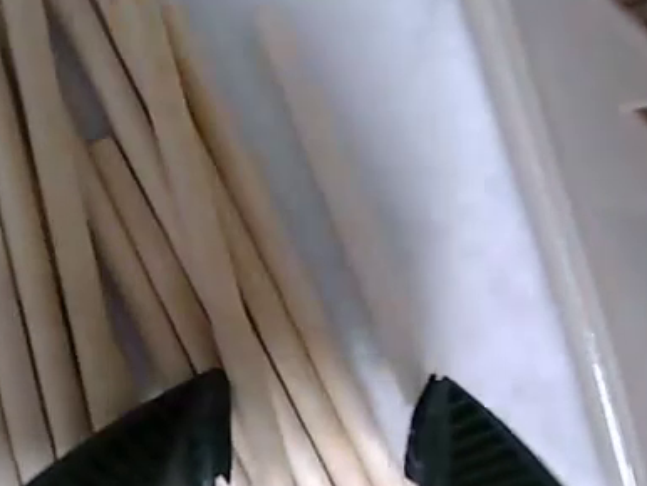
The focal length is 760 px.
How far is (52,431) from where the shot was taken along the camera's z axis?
0.409ft

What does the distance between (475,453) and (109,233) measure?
0.226 feet

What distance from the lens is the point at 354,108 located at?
14.0cm

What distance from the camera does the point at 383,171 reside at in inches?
5.65

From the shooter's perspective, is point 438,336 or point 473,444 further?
point 438,336

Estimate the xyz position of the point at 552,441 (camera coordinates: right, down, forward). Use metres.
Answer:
(0.047, 0.041, 0.163)

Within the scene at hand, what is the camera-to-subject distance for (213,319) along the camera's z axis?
133 mm

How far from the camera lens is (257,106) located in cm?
13.5

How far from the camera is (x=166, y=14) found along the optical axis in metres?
0.127

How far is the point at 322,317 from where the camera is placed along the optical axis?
14.1cm

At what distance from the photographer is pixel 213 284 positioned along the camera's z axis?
0.133 meters

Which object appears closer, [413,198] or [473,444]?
[473,444]

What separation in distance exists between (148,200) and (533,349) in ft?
0.270

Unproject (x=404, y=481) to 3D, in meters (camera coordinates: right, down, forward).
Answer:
(0.016, 0.046, 0.150)

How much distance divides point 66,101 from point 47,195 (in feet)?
0.057

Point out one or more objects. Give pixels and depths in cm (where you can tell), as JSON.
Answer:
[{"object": "basket", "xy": [646, 206]}, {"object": "wooden chopsticks", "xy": [25, 223], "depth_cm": 12.0}]
